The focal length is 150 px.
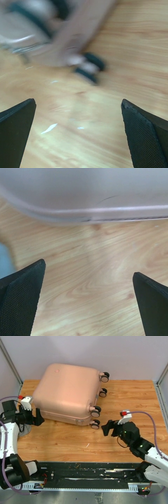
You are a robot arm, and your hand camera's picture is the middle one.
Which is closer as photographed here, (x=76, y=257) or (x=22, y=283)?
(x=22, y=283)

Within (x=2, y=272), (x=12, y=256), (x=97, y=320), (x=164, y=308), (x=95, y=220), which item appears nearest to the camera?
(x=164, y=308)

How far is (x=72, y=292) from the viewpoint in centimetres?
29.3

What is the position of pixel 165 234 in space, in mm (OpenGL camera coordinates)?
(183, 39, -331)

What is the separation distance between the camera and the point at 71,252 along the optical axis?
295 millimetres

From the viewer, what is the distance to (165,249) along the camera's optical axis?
33.0 cm

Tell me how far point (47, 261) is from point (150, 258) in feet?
0.71

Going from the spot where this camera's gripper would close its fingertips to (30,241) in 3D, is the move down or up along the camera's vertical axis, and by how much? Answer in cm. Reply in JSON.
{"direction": "up", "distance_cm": 3.8}

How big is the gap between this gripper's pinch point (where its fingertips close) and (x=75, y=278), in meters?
0.15

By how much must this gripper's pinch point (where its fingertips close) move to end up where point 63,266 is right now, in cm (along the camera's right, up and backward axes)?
(-4.5, -0.7, -14.3)

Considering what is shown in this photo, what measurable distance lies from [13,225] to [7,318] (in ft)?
0.75

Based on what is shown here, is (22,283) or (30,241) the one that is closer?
(22,283)

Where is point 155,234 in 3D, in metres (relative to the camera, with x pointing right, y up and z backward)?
(0.158, 0.037, -0.326)

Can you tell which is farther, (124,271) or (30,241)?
(124,271)

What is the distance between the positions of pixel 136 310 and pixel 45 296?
0.19 m

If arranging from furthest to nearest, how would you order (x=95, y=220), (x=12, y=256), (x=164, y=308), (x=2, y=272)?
(x=12, y=256)
(x=2, y=272)
(x=95, y=220)
(x=164, y=308)

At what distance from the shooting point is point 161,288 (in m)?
0.10

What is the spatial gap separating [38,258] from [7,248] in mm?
55

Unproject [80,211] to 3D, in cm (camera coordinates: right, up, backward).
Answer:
(-0.3, 4.3, -16.5)

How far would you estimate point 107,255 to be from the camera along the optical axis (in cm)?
30.7

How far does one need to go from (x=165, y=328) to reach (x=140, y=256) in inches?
9.85

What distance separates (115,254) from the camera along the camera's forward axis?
310 millimetres

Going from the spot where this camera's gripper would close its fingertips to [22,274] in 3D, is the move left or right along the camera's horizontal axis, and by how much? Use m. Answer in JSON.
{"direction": "left", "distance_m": 0.050}

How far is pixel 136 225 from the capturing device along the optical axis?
0.32 m

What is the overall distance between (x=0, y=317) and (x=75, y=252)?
222 millimetres

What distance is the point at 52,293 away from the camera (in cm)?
28.7

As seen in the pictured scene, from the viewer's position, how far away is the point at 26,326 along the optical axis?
4.32 inches
